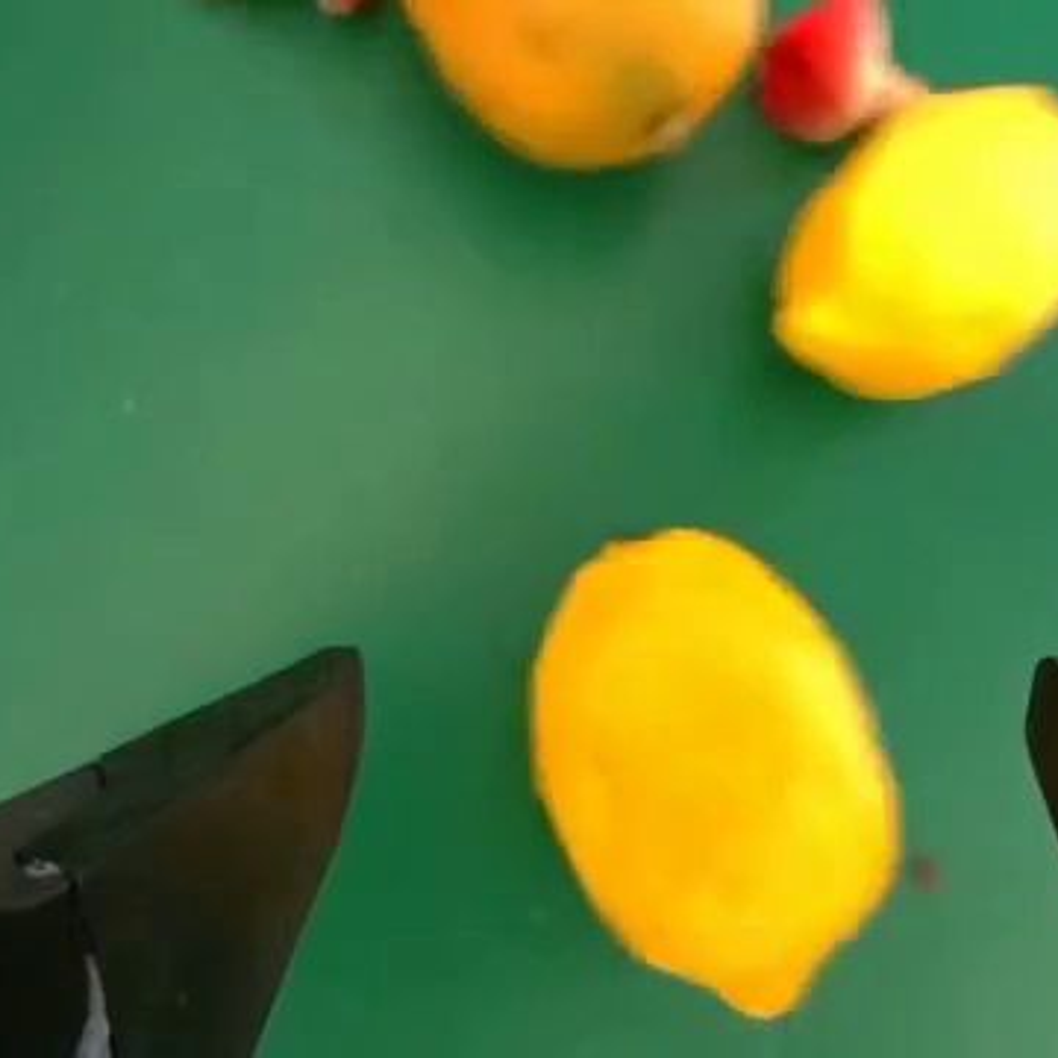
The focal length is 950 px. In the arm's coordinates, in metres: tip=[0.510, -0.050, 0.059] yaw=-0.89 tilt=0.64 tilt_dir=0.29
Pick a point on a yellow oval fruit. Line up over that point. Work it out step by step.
Yellow oval fruit: at (715, 789)
Where the gripper would land: (612, 713)
Gap right in the picture ≈ 0.012 m
Gap up in the picture ≈ -0.010 m
Picture right, in the arm's axes = (cos(yaw), sin(yaw)) = (cos(-0.89), sin(-0.89)) = (0.629, -0.777)
Picture up, in the arm's axes = (-sin(yaw), cos(yaw)) = (0.777, 0.629)
Move = gap right × picture right + gap up × picture up = 0.012 × (0.629, -0.777) + (-0.010) × (0.777, 0.629) = (0.000, -0.016) m
Goal = tip + move = (0.510, -0.050) + (0.000, -0.016) = (0.510, -0.066) m
Length of the move = √(0.000² + (-0.016)²) = 0.016 m
Lined up before the move (within 0.02 m)? 0.016 < 0.02, so yes
